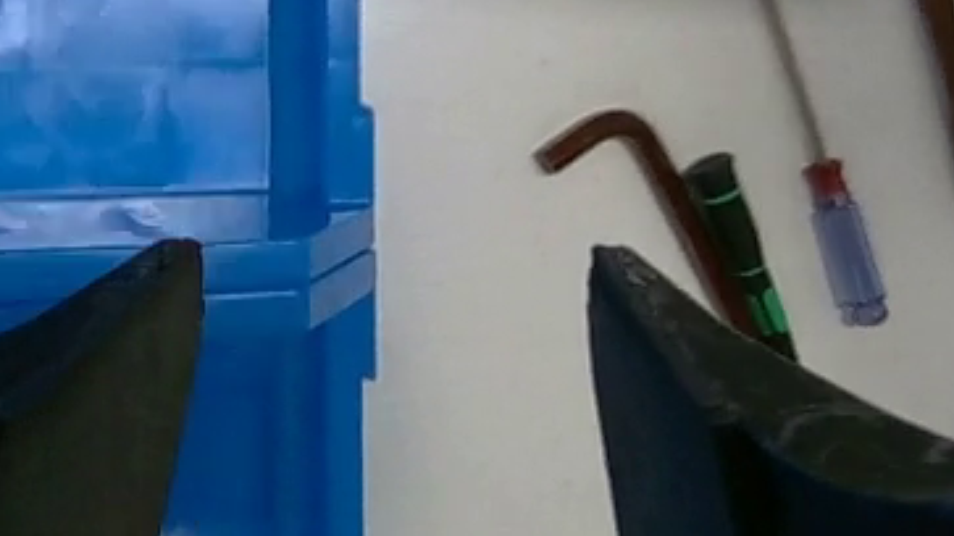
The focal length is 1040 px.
**Question:** In the camera image, which way should you move to go from the thin brown hex key at x=613, y=127 toward the blue-handled screwdriver at x=842, y=232, left or right?
**Answer:** right

**Question:** Trimming the picture from its right side, which would disappear sooner: the thin brown hex key at x=613, y=127 or the blue-handled screwdriver at x=842, y=232?
**Answer:** the blue-handled screwdriver

**Question:** If a hook dragged the green-handled screwdriver at x=713, y=179 horizontally until it reached the nearer side edge of the picture, would it move left or right?
**Answer:** right

